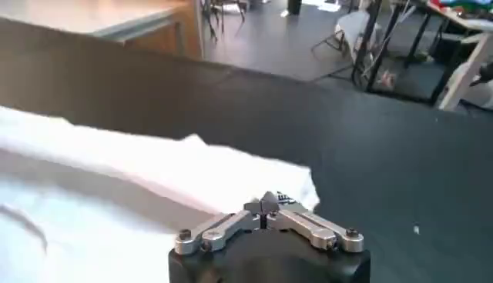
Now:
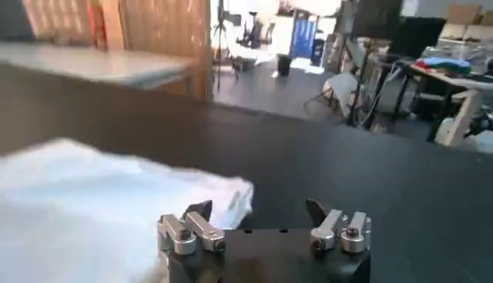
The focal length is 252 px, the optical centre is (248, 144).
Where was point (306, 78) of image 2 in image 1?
[320, 17]
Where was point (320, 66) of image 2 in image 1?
[336, 3]
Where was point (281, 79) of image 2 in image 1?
[293, 18]
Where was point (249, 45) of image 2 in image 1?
out of view
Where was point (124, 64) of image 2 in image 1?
[105, 12]
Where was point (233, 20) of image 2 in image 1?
out of view
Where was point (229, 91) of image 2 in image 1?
[235, 34]
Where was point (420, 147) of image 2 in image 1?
[381, 104]
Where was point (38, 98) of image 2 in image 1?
[11, 55]
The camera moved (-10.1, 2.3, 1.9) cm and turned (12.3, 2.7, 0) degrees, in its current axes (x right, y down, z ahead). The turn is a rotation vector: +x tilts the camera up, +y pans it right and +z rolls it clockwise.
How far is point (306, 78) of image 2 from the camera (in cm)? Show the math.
Same point in image 1: (320, 17)
Lens distortion: small
With the camera's turn undone = (320, 17) rotated by (-12.3, -2.7, 0) degrees = (302, 80)
Parallax in x = 302 - 306 = -4 px, too small to triangulate
Depth by eye ≈ 510.3 cm
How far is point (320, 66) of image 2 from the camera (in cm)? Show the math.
Same point in image 1: (336, 3)
Lens distortion: small
With the camera's turn undone = (336, 3) rotated by (-12.3, -2.7, 0) degrees = (316, 69)
Parallax in x = 316 - 320 = -4 px, too small to triangulate
Depth by eye ≈ 645.8 cm
